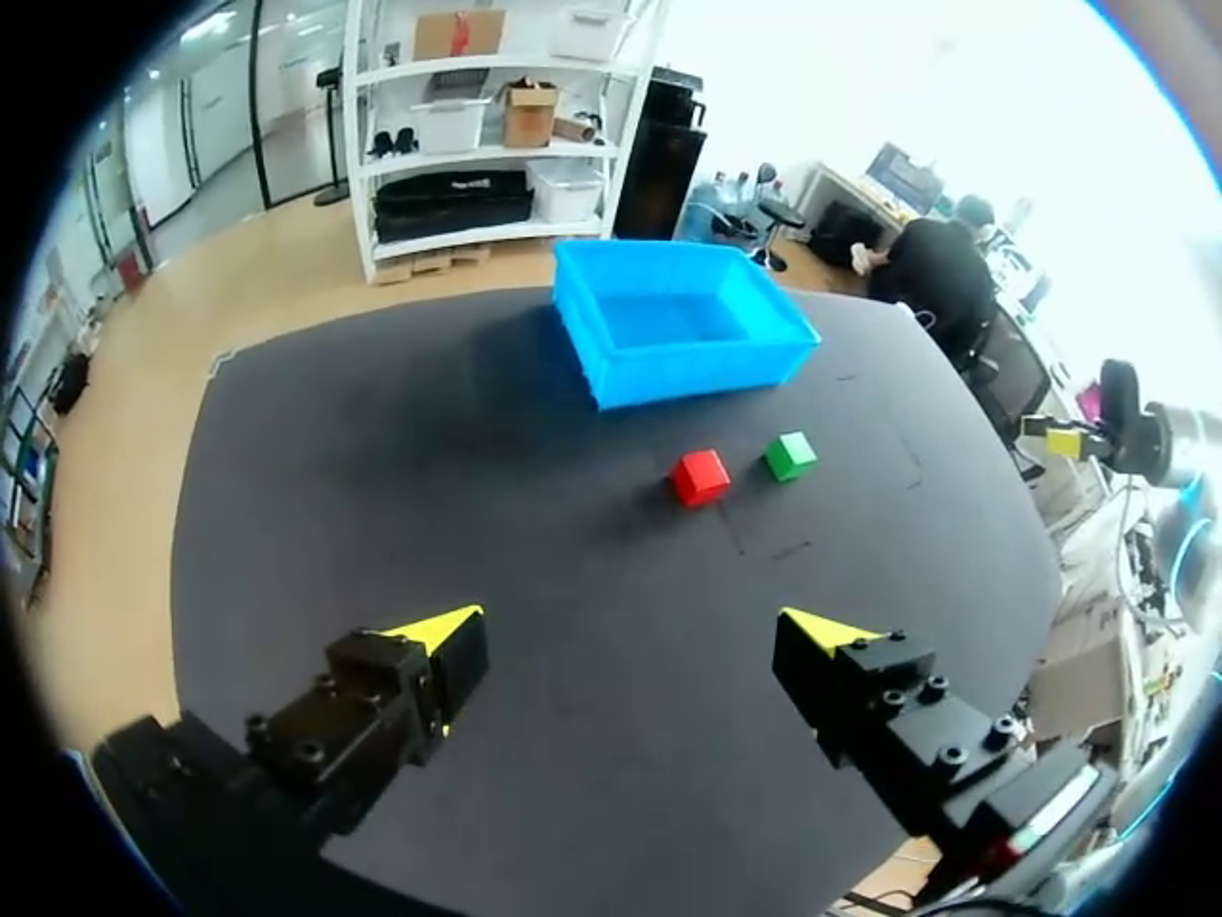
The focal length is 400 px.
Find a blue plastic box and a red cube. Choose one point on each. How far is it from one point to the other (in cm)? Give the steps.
Blue plastic box: at (669, 319), depth ~ 41.4 cm
Red cube: at (701, 478), depth ~ 28.6 cm
Gap in the image plane ~ 16.8 cm
Depth gap = 41.4 - 28.6 = 12.8 cm
Distance = sqrt(gap in the image plane**2 + depth gap**2) = sqrt(16.8**2 + 12.8**2) = 21.1 cm
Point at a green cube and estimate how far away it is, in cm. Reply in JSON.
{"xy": [791, 457], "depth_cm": 31.9}
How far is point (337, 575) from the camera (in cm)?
21.7
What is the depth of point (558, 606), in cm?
24.8
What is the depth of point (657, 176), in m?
1.570
